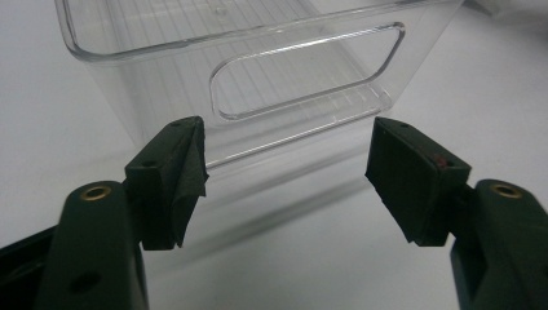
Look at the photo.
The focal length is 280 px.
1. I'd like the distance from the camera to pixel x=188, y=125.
About 10.0 centimetres.
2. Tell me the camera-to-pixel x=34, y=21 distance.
About 19.5 centimetres.
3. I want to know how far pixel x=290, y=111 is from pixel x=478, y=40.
About 19.0 centimetres.
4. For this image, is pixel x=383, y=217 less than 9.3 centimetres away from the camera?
No.
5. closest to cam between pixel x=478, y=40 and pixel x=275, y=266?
Pixel x=275, y=266.
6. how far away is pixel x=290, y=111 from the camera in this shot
About 17.5 centimetres.
